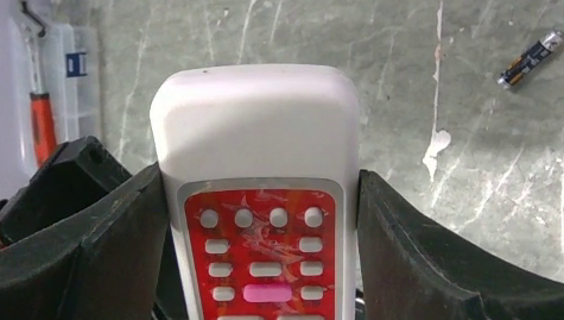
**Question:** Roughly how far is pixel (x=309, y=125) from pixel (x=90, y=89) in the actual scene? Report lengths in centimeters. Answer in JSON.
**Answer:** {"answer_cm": 51.6}

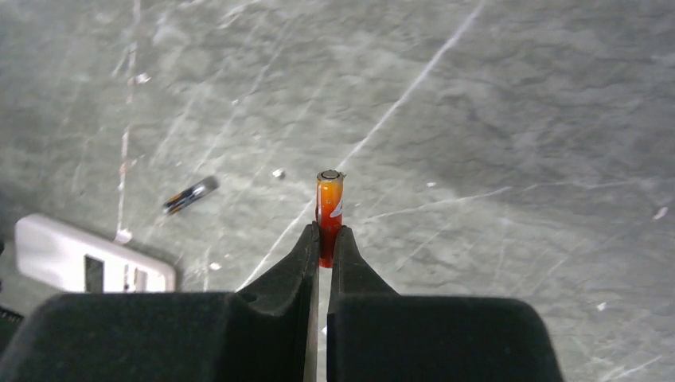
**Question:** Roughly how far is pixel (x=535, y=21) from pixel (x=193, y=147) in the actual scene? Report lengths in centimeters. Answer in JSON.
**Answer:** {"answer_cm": 22.0}

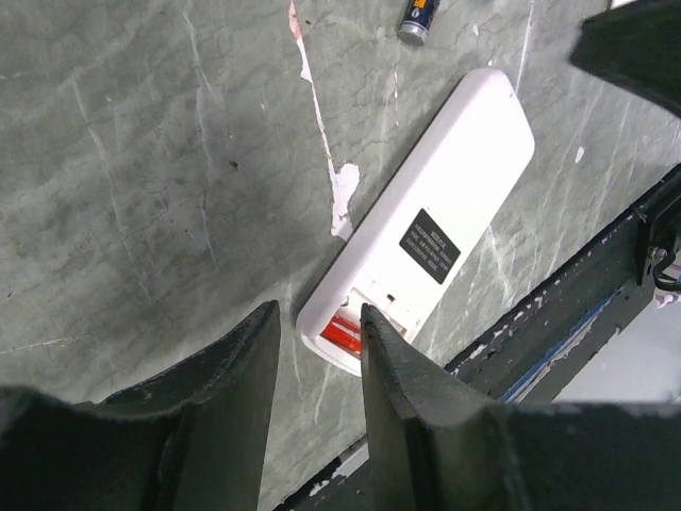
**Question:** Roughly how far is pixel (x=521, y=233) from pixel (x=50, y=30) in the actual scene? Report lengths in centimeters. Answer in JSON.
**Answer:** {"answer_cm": 23.3}

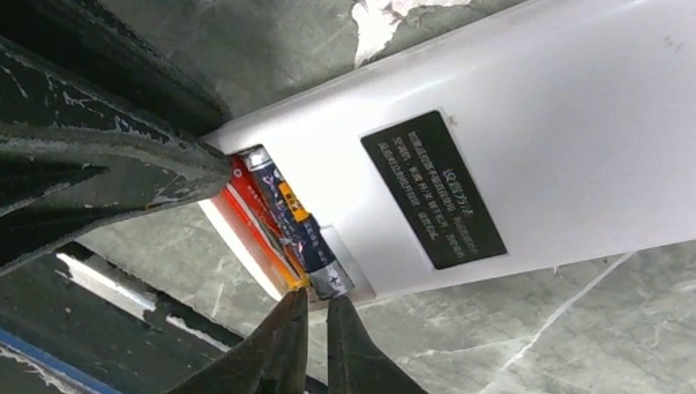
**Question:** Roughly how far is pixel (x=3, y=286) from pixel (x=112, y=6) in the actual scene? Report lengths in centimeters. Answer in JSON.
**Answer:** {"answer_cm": 12.2}

